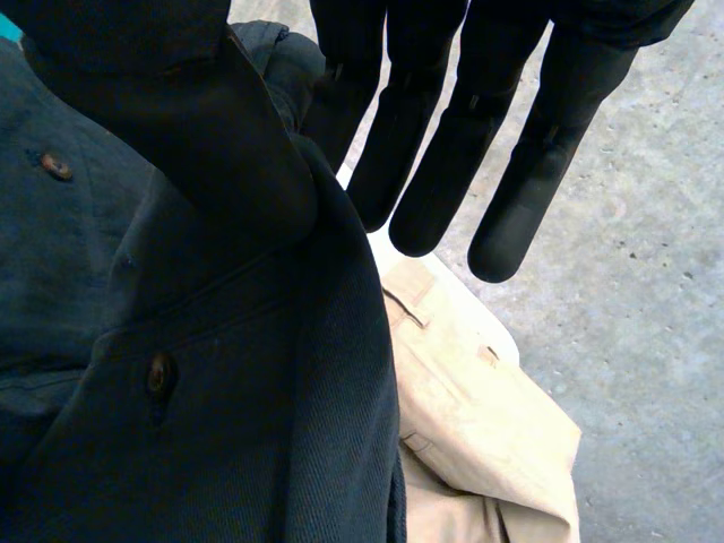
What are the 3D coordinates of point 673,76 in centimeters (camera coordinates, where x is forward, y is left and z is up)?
(54.3, -38.8, 23.6)

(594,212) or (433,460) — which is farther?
(594,212)

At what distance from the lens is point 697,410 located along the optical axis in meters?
0.657

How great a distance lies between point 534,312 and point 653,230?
0.198 meters

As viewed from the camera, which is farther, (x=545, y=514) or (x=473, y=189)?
(x=473, y=189)

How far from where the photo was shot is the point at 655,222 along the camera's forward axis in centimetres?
59.9

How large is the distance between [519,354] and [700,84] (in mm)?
437

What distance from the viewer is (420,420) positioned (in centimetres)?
29.2

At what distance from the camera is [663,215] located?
1.946 feet

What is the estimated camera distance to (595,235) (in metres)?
0.629

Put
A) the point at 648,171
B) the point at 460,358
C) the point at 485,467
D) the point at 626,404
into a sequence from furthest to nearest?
the point at 626,404 → the point at 648,171 → the point at 460,358 → the point at 485,467

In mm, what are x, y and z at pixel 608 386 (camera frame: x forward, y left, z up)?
(691, -391, -185)

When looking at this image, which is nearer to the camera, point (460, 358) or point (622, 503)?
point (460, 358)

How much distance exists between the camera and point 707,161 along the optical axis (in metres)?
0.558

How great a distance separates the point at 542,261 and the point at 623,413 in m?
0.280

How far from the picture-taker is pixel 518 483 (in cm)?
27.6

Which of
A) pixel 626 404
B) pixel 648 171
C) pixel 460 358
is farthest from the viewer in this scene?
pixel 626 404

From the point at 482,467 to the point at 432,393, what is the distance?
0.178 ft

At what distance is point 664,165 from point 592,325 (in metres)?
0.244

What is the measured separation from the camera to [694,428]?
667 mm

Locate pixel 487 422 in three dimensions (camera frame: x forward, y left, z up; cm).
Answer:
(30.2, -8.8, -10.5)

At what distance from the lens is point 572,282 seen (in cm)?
66.0

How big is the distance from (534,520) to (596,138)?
1.644ft
